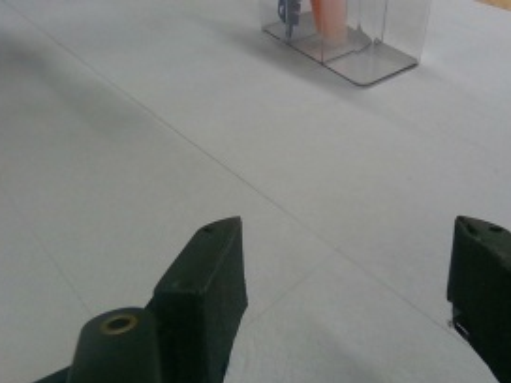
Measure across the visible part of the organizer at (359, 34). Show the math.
Real span ~ 10.3 cm
Edge pixels: (284, 43), (423, 43)
Apparent span = 423 - 284 = 139 px
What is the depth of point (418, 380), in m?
0.142
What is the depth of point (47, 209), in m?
0.201
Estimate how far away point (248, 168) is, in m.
0.219
